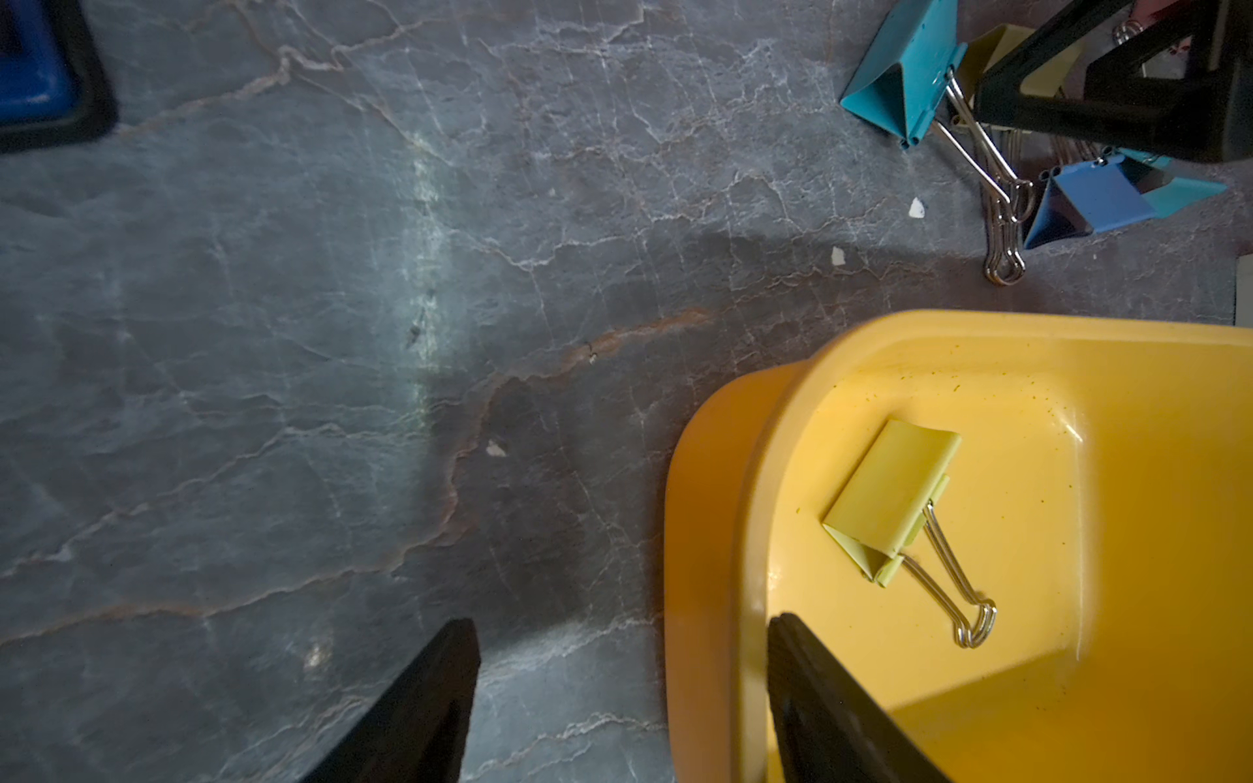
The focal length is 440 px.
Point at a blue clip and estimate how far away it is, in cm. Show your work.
Position in the image: (894, 93)
Edge pixels: (871, 42), (944, 81)
Apparent size = √((944 − 871)² + (81 − 42)²) = 83 px
True size ≈ 3.3 cm
Depth = focal length × true size ÷ apparent size = 440 × 3.3 ÷ 83 = 17.5 cm
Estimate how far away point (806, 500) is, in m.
0.162
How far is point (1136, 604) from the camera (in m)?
0.200
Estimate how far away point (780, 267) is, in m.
0.164
